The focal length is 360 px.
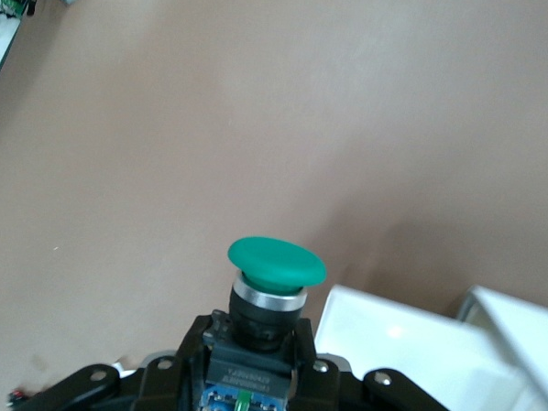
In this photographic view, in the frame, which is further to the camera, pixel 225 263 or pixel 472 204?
pixel 225 263

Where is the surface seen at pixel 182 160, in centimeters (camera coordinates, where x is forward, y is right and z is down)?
(44.3, -11.3, -5.6)

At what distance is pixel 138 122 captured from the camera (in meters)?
0.44

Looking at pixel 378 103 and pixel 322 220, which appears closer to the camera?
pixel 378 103

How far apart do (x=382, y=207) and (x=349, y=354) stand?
0.542 ft

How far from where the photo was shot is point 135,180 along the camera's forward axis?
0.46 meters

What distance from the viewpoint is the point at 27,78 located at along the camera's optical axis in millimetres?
464

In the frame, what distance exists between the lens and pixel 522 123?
353 millimetres

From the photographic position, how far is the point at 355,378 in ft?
0.38

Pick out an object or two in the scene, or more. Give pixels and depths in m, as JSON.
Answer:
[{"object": "button", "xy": [277, 262], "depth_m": 0.136}]

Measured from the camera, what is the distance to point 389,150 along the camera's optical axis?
38.7 centimetres

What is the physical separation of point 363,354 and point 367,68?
0.990 ft

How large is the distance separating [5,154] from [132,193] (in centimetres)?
20.2

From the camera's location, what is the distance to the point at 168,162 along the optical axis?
17.65 inches

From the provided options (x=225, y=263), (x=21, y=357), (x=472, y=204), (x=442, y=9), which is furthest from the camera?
(x=21, y=357)

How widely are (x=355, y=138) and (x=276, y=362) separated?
0.31 m

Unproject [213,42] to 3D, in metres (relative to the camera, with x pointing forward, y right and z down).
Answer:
(0.402, -0.068, -0.185)

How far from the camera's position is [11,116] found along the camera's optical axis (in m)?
0.48
